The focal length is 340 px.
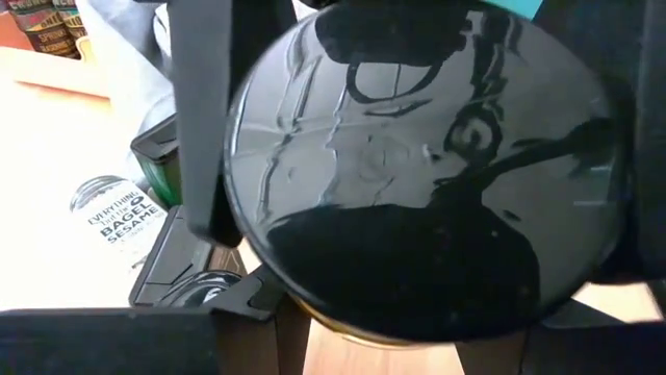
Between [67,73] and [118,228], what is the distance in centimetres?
24.2

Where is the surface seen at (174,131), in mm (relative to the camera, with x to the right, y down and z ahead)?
(-108, -39, 223)

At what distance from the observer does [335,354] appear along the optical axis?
0.211 meters

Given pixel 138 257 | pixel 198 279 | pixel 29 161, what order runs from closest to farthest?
1. pixel 198 279
2. pixel 138 257
3. pixel 29 161

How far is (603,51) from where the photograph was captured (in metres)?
0.056

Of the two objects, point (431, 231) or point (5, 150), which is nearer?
point (431, 231)

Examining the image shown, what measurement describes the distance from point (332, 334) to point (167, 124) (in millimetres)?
178

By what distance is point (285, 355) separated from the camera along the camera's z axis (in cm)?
7.2

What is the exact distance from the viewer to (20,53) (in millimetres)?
342

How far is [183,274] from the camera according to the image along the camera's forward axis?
0.154 meters

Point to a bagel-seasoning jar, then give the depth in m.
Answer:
(114,213), 0.225 m

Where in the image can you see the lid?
(417, 178)

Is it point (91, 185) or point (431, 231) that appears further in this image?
point (91, 185)

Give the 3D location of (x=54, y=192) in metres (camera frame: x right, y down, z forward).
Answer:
(-0.246, 0.001, 0.291)

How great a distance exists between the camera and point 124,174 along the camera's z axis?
0.285 metres

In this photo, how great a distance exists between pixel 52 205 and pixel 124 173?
66mm

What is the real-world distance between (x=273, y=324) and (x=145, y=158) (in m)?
0.189

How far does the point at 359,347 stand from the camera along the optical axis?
0.703 feet

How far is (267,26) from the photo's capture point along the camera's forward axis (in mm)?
66
